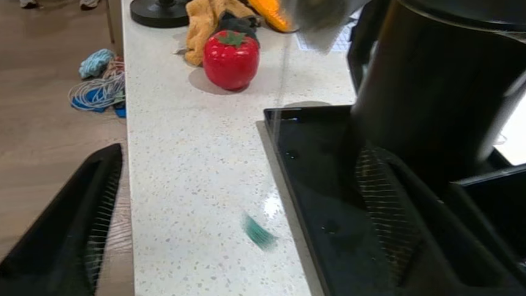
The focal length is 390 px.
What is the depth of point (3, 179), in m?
1.648
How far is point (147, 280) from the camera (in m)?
0.334
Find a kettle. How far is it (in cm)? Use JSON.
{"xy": [471, 33], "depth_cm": 26.1}
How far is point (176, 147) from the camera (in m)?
0.469
